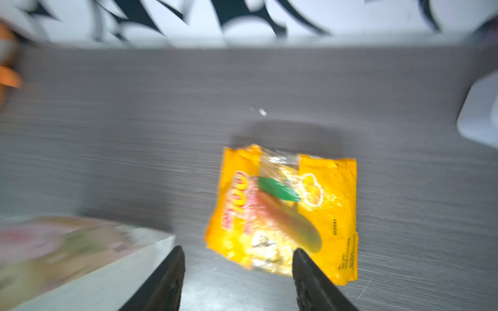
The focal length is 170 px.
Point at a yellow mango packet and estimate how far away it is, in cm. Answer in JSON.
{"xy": [286, 206], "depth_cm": 20.2}
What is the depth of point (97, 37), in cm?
39.4
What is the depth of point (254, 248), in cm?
20.5
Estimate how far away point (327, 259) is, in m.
0.18
